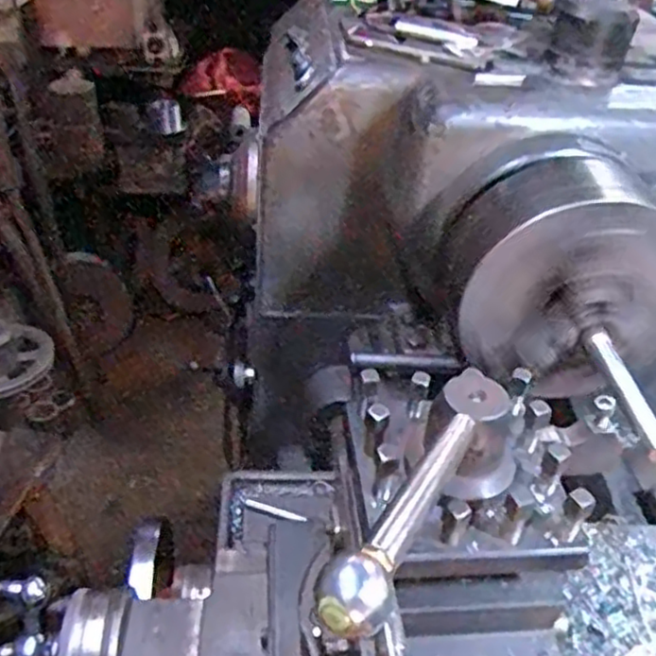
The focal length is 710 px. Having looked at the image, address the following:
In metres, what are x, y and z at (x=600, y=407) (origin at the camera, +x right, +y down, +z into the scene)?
(0.198, 0.058, 0.522)

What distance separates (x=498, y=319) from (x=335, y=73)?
347 millimetres

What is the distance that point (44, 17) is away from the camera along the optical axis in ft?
5.931

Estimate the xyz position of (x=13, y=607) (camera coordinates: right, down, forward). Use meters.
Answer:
(-0.242, 0.215, 0.539)

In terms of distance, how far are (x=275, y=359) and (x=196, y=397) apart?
1050mm

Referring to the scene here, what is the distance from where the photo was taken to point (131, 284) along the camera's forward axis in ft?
7.032

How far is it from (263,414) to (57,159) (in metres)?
1.254

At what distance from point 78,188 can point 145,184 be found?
7.54 inches

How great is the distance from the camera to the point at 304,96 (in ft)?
2.678

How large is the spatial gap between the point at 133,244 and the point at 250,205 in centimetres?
134.3

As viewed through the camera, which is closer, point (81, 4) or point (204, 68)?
point (81, 4)

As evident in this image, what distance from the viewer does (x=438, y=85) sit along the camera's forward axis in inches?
30.60

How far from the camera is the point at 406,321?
0.950m

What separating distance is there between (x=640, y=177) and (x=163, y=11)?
5.593ft

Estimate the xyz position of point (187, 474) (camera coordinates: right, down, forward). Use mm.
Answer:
(-348, 363, 1745)

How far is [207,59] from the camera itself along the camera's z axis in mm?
2150

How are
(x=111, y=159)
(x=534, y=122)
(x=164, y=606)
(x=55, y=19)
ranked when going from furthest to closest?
(x=111, y=159) → (x=55, y=19) → (x=534, y=122) → (x=164, y=606)

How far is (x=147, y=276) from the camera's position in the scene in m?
2.189

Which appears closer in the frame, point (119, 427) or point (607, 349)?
point (607, 349)

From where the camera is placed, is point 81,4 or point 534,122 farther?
point 81,4

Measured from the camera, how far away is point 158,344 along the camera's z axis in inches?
82.62

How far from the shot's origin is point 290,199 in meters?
0.897

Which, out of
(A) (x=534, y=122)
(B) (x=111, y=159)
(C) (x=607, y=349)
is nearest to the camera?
(C) (x=607, y=349)
